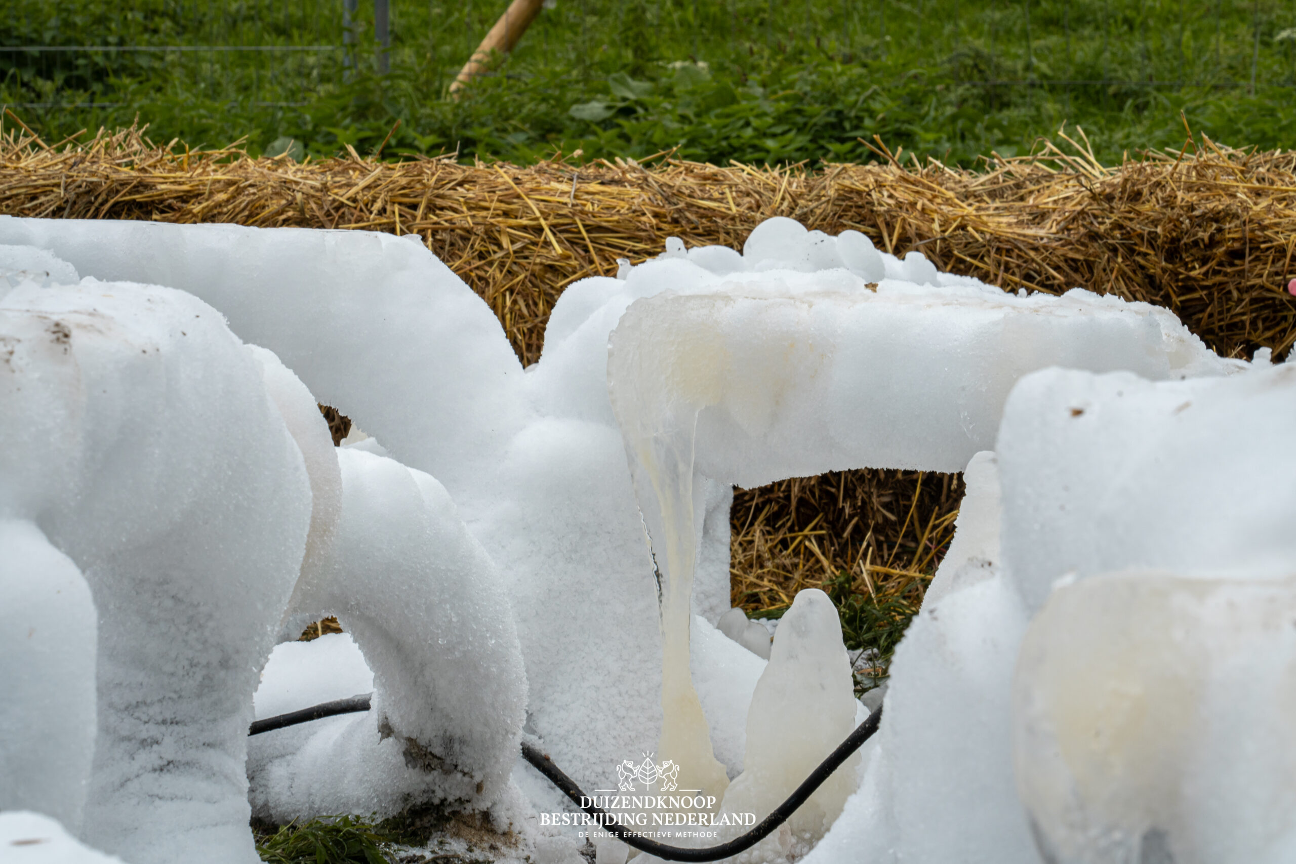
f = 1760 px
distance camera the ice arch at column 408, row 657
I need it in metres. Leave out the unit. 1.25
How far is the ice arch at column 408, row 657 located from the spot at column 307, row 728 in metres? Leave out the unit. 0.22
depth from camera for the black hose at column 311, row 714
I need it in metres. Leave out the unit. 1.40
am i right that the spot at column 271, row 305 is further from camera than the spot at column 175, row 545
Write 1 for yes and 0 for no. 1
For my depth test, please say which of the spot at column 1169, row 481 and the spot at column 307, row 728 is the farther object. spot at column 307, row 728
